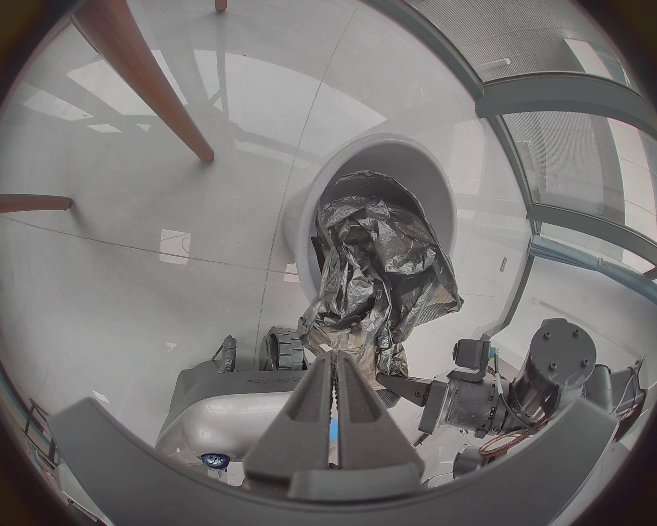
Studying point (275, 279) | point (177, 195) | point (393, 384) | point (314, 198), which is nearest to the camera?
point (314, 198)

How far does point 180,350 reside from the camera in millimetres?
330

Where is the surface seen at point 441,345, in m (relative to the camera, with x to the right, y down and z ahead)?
(0.676, 0.495, 0.899)

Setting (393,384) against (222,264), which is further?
(222,264)

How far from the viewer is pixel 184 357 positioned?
338 millimetres

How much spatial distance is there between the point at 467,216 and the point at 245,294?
2.907 ft

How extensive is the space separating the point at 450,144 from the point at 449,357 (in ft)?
4.504

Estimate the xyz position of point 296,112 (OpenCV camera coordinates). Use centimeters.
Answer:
(-6.5, -30.5, 28.7)

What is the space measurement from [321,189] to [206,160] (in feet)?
0.891

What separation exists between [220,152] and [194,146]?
9.3 centimetres

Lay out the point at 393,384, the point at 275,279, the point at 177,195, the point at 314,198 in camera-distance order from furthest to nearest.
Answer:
the point at 275,279
the point at 177,195
the point at 393,384
the point at 314,198

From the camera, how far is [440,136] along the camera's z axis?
0.462m

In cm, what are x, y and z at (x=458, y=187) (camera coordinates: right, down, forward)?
(50.1, -29.5, 56.2)

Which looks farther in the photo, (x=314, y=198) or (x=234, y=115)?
(x=234, y=115)

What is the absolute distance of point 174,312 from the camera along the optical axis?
30.9 cm

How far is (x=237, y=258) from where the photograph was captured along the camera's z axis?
1.129 feet

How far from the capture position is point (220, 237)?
0.318 meters

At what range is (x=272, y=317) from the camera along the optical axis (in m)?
0.415

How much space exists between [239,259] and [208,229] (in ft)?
0.291

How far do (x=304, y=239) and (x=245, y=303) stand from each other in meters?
0.316

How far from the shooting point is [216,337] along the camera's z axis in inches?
14.37

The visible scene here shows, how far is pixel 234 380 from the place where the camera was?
0.730ft
